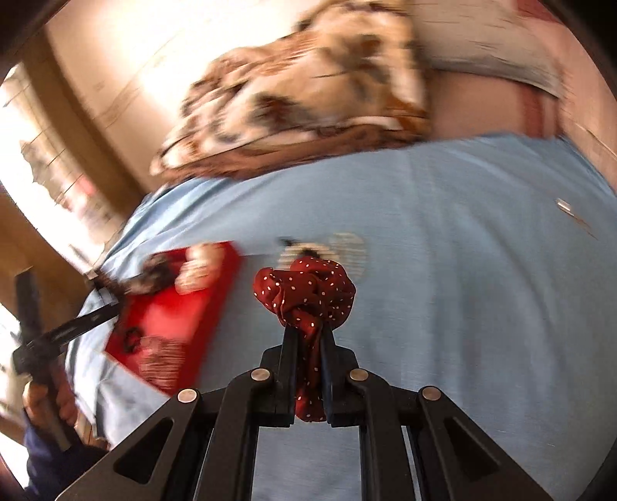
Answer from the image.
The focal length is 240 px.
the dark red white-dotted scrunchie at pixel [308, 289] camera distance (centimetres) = 11
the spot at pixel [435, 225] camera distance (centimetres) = 26
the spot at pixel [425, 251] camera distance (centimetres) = 25
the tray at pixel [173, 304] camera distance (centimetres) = 34
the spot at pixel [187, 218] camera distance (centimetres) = 53
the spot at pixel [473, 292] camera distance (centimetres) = 20
